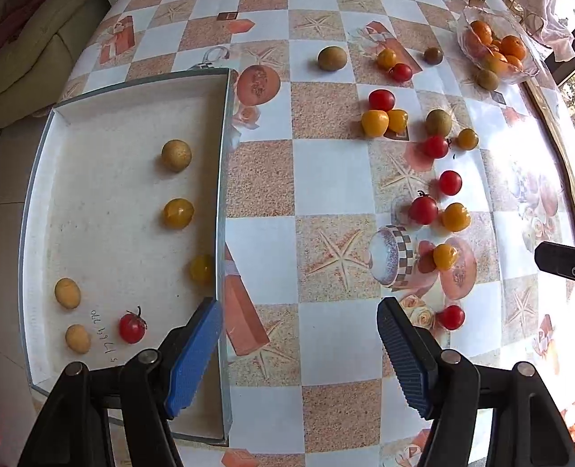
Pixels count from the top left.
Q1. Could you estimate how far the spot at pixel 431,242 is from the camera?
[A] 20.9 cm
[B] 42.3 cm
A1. A

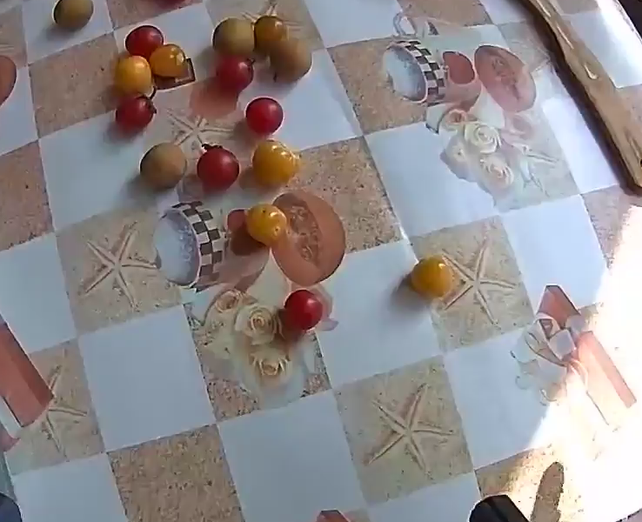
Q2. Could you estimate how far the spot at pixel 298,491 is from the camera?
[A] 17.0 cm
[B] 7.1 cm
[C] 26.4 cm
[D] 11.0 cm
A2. C

